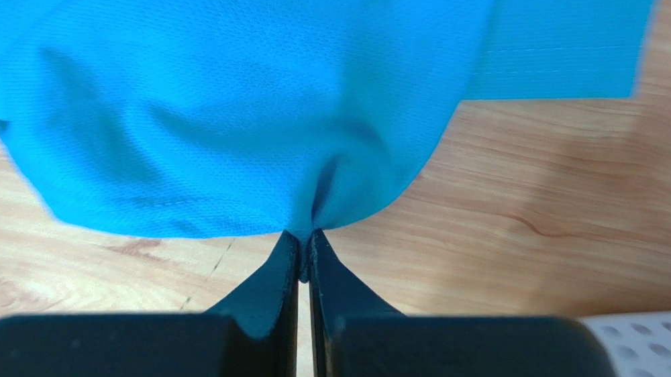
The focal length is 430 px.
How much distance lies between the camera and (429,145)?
149 millimetres

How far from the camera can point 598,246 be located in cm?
17.6

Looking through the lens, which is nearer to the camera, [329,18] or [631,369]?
[329,18]

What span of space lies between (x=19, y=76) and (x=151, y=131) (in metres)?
0.046

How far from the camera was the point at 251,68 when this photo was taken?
135 millimetres

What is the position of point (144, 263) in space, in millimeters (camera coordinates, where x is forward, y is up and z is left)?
(176, -31, 80)

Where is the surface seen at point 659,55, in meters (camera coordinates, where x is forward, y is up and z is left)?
(0.141, 0.042, -0.101)

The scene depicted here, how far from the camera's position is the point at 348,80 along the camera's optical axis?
0.448 ft

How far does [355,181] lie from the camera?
5.90 inches

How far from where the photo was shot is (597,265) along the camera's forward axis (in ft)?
0.590

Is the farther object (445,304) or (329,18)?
(445,304)

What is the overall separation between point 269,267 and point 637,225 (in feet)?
0.482

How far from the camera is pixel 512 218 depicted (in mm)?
169

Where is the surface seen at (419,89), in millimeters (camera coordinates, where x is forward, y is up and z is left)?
(139, 32, -26)

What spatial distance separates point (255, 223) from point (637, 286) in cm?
15.8

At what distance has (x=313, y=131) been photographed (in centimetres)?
14.2

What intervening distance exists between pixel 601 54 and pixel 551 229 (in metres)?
0.066

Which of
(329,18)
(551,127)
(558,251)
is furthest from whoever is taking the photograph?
(558,251)

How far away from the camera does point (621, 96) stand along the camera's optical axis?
146mm

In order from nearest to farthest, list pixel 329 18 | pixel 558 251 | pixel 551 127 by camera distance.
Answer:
pixel 329 18 → pixel 551 127 → pixel 558 251

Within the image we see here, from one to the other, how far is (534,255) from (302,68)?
4.66 inches

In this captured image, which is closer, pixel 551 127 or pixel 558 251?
pixel 551 127

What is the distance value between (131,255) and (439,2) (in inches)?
5.84
